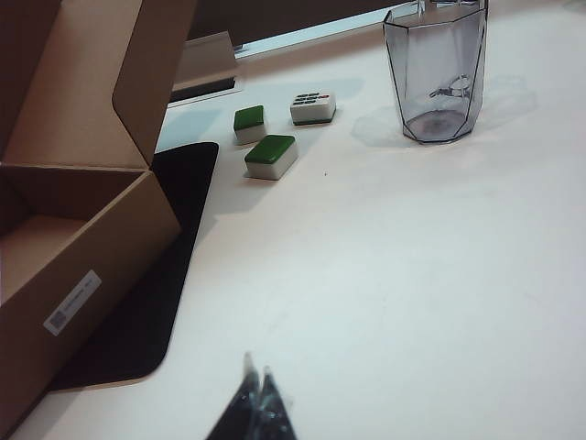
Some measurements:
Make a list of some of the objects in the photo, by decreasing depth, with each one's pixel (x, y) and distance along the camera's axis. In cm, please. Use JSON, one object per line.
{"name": "brown cardboard box", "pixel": [85, 85], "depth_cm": 36.9}
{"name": "black mouse pad", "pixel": [133, 340], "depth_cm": 26.2}

